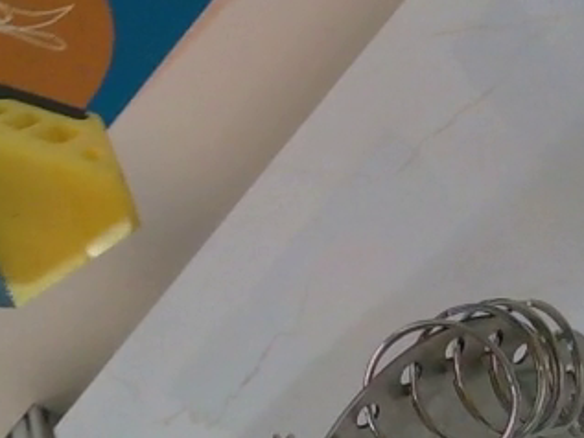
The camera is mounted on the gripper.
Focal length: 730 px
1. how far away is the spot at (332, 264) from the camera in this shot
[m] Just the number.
0.556
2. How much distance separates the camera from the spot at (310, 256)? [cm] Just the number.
58.4
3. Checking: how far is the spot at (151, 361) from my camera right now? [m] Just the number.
0.659
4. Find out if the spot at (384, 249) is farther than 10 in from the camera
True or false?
true
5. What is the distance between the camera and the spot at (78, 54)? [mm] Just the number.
676
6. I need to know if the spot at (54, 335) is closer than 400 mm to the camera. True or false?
false
